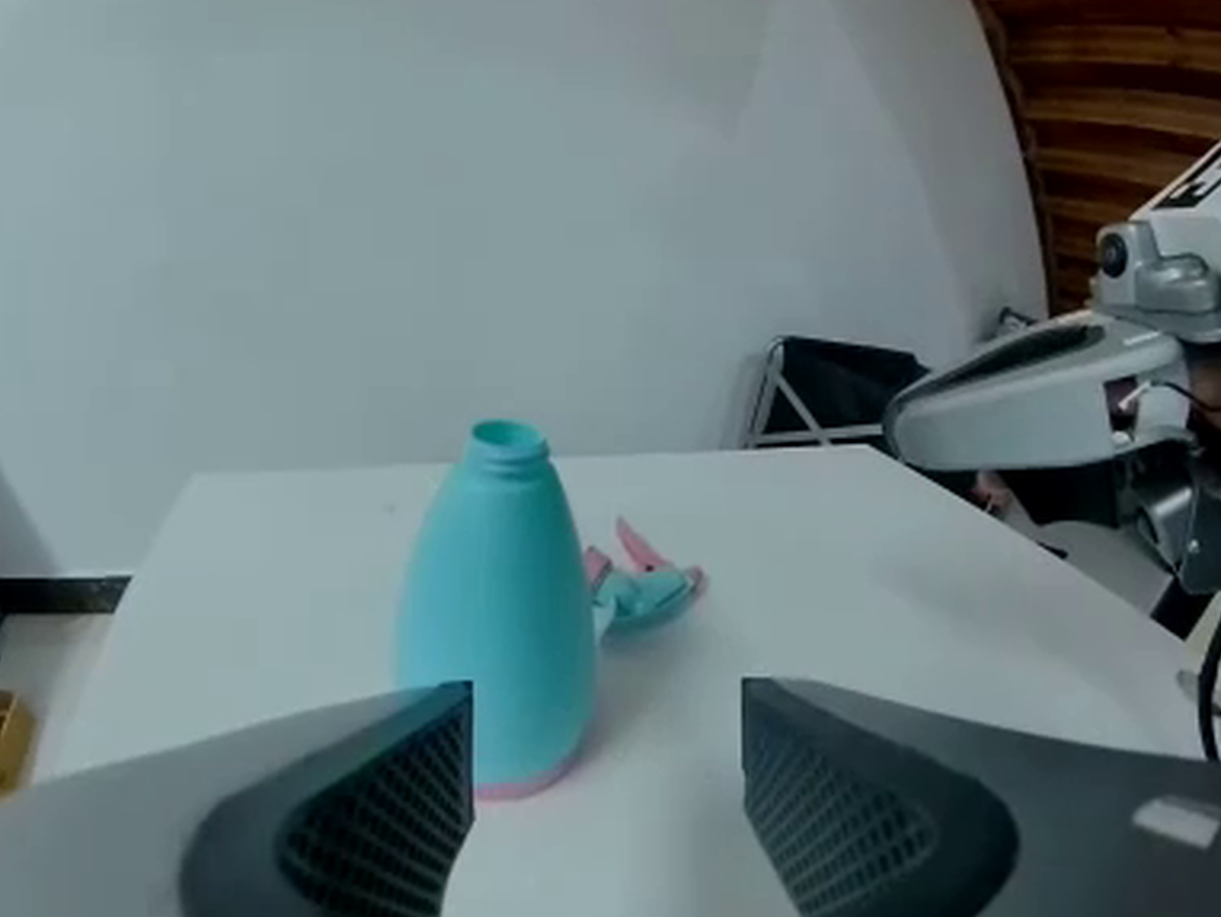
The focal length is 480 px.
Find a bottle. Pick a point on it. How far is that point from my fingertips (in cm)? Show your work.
Where the fingertips would meet: at (647, 669), depth: about 11.0 cm
Bottle: at (493, 605), depth: about 13.6 cm
Ahead = object depth - fingertip depth = 13.6 - 11.0 = 2.6 cm
Right of the fingertips: about -4.4 cm
Down from the fingertips: about -0.7 cm
Straight-line distance = sqrt(ahead^2 + right^2 + down^2) = sqrt(2.6^2 + (-4.4)^2 + (-0.7)^2) = 5.2 cm
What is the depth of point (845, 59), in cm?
108.5
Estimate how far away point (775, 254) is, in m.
1.265
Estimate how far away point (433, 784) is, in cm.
7.2
